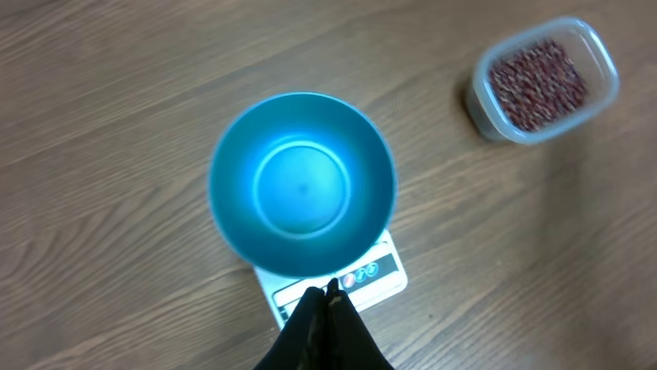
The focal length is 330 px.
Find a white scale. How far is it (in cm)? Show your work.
Pixel: (373, 279)
Endpoints: (267, 301), (401, 262)
Size in the image = sqrt((401 - 267)^2 + (301 - 262)^2) = 140 px
Physical size: about 15.7 cm
Distance from the camera = focal length * physical size / size in the image = 330 * 15.7 / 140 = 37.0 cm
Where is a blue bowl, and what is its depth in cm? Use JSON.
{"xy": [302, 190], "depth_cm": 36.6}
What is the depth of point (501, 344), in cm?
40.6
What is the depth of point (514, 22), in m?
0.461
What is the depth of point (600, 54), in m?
0.383
